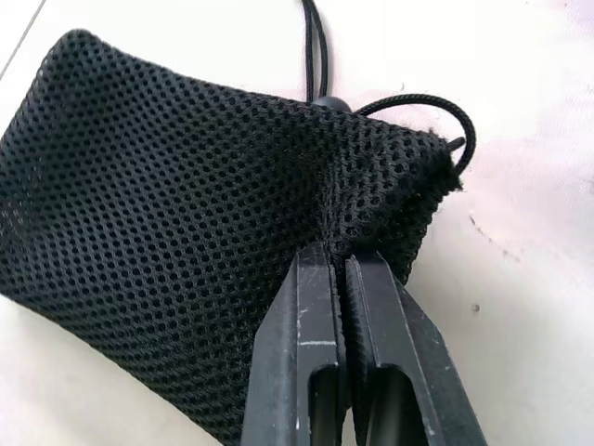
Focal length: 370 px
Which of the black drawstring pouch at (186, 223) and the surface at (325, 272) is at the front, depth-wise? The surface at (325, 272)
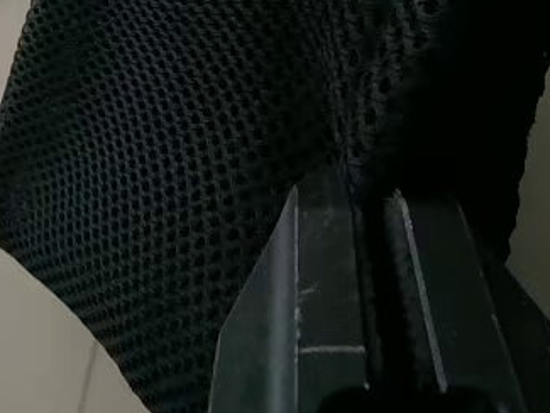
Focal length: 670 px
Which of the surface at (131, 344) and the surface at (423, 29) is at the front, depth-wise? The surface at (423, 29)
